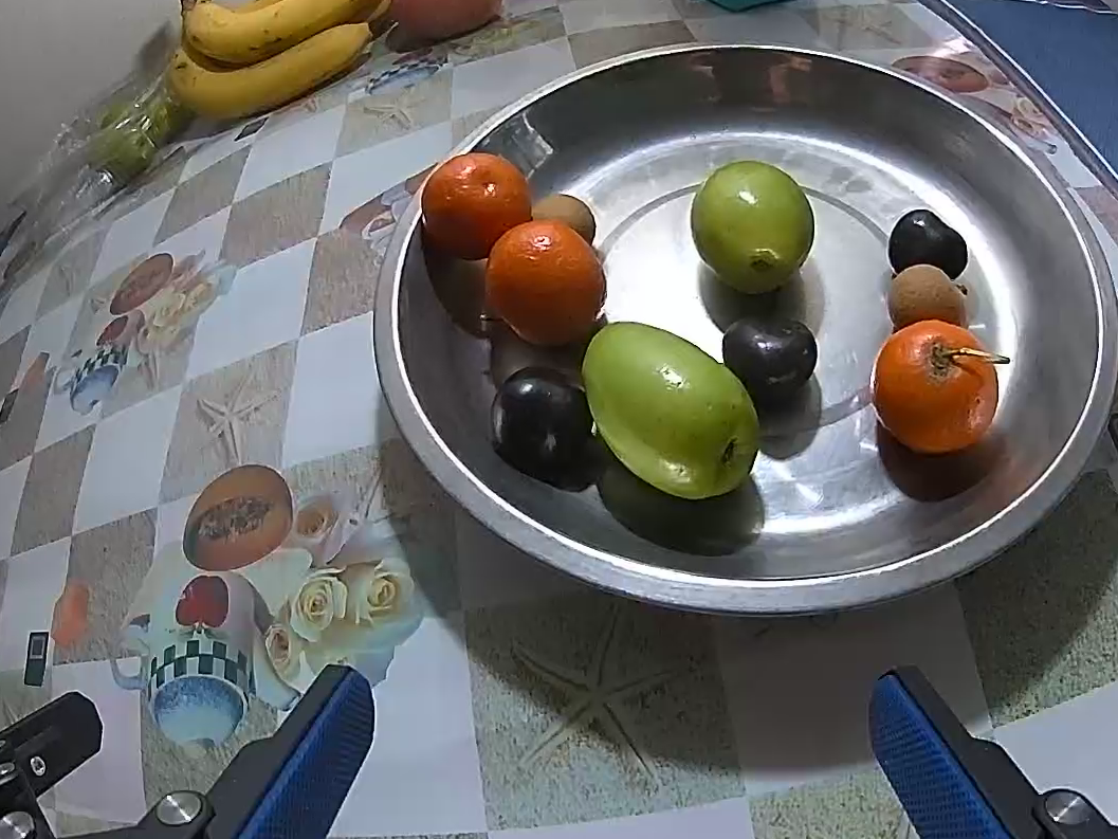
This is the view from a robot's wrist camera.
- What's your best estimate of how long the green fruit at column 675, row 413 is in centimetres?
- 5.4 cm
- What gripper opening do I need for the green fruit at column 675, row 413 in centimetres?
- 3.5 cm
- What's the spatial distance between the steel bowl at column 840, row 517 and the green fruit at column 675, row 413 in centimetres?
- 5.5 cm
- What's the camera's distance to the green fruit at column 675, row 413 in centimetres?
- 15.6 cm
